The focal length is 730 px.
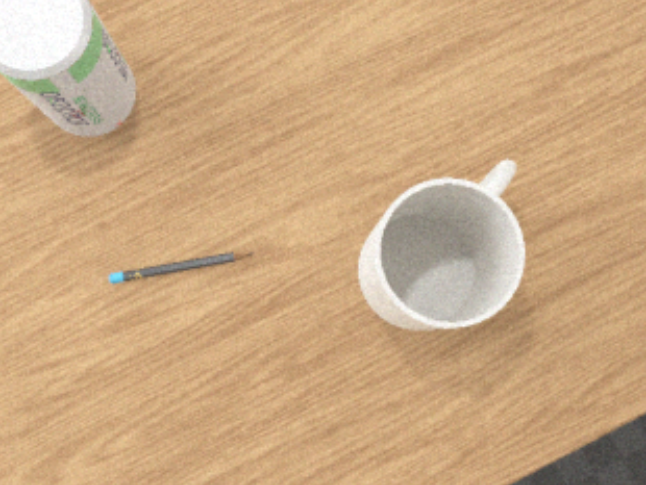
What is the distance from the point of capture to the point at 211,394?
1.651 feet

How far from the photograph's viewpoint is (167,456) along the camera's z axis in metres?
0.497

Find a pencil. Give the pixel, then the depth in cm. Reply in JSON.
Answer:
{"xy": [178, 267], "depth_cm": 50.8}

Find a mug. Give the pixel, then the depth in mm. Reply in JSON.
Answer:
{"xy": [444, 254], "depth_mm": 519}

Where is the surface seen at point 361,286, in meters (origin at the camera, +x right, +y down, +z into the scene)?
(0.027, 0.031, 0.511)

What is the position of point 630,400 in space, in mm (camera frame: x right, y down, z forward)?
(215, 111, 514)

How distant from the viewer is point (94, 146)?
1.717 ft

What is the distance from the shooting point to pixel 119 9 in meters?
0.538

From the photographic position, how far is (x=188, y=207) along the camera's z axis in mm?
520

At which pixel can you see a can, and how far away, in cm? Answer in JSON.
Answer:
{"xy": [55, 48], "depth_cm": 40.6}

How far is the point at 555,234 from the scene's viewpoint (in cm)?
52.8

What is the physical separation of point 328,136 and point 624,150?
0.213m

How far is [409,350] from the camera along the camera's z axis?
51.3 centimetres

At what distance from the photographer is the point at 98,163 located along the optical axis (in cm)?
52.2
